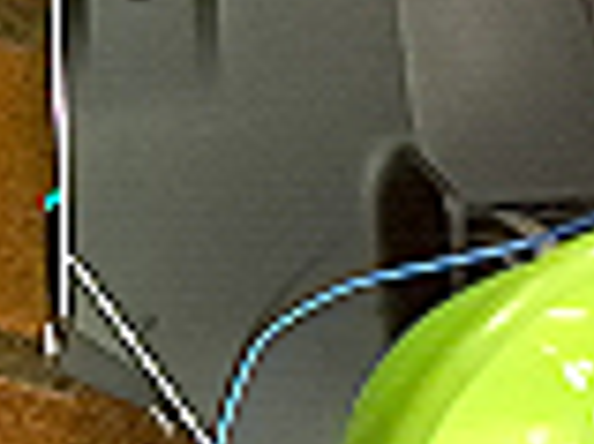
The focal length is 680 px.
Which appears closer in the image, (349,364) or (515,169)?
(349,364)

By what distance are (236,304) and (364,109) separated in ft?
0.508

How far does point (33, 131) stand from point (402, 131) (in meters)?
0.403

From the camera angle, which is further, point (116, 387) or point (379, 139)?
point (379, 139)

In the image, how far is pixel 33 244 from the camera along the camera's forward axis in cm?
67.3

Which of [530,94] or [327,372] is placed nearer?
[327,372]

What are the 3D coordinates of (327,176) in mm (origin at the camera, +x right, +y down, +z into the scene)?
(18, -29, 442)

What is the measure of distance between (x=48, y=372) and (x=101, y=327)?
32.7 cm

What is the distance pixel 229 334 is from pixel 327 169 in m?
0.122

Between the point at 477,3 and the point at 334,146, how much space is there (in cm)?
17.5

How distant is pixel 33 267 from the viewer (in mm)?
672

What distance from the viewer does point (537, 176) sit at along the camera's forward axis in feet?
1.684

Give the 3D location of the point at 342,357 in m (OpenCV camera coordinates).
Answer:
(0.027, 0.083, 0.421)

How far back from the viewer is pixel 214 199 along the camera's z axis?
420 mm

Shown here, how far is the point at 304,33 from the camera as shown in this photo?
1.493 feet

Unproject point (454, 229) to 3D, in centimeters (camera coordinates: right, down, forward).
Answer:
(9.5, 0.5, 43.8)

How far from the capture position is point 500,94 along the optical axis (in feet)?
1.702

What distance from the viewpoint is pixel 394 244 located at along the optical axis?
0.442 meters

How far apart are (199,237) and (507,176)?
0.227m

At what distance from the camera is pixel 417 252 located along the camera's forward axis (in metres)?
0.442

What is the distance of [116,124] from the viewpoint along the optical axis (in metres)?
0.411
